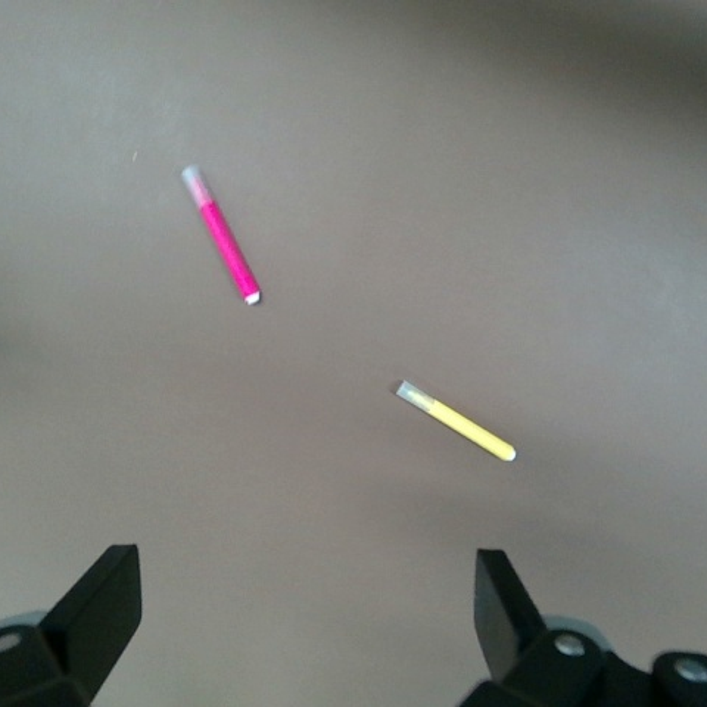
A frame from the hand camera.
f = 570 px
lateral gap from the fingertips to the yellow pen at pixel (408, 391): right by 7.0 centimeters
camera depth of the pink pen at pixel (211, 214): 52.1 centimeters
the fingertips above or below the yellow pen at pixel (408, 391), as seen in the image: below
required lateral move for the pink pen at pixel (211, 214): left
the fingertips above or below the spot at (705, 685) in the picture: above
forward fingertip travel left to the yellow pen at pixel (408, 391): 39.0 centimeters
